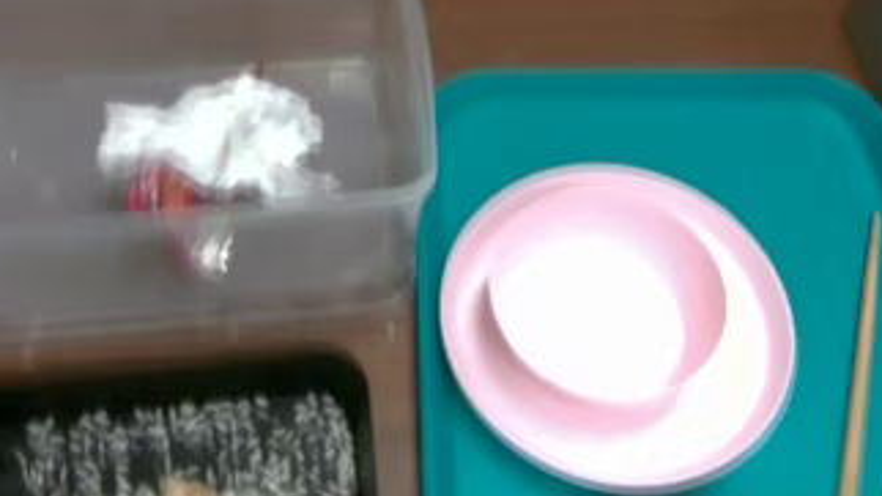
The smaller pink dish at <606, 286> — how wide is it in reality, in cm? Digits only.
12

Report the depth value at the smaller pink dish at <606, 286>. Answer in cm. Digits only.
49

